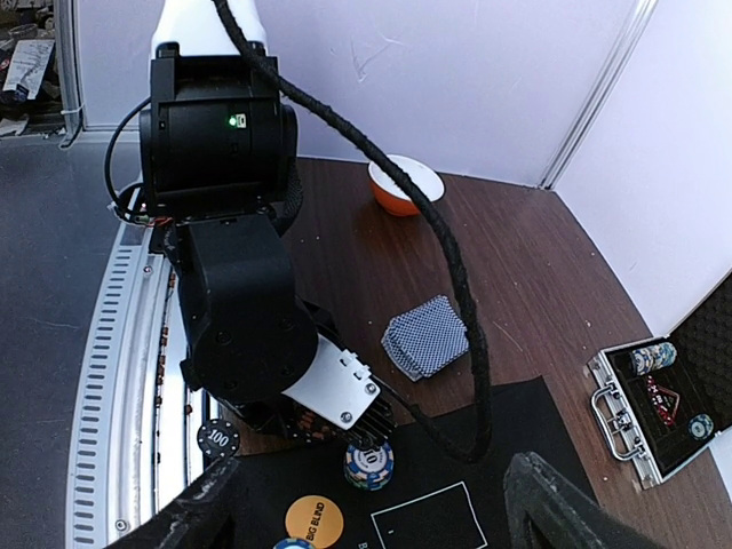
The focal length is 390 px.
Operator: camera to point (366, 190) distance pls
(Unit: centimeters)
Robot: Around 60.9 centimeters.
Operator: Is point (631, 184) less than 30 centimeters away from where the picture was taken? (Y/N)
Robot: N.
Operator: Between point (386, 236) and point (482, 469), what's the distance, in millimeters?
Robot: Around 333 millimeters.
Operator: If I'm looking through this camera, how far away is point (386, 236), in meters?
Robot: Around 0.548 meters.
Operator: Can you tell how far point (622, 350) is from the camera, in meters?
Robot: Around 0.478 meters.
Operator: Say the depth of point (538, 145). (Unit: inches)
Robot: Around 31.1 inches.
